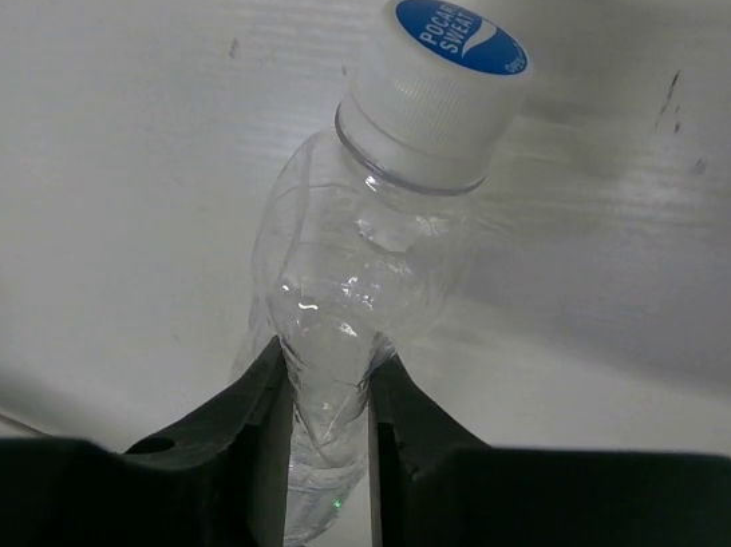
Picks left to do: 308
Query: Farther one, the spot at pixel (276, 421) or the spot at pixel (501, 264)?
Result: spot at pixel (501, 264)
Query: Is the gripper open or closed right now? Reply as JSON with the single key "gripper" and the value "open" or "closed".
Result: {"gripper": "closed"}
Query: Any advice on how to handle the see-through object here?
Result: Grip gently; its thin walls crumple easily.
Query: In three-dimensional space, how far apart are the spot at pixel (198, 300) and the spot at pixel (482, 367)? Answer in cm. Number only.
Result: 13
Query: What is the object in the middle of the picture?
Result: It is a clear plastic bottle with a white cap.
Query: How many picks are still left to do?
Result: 308 picks
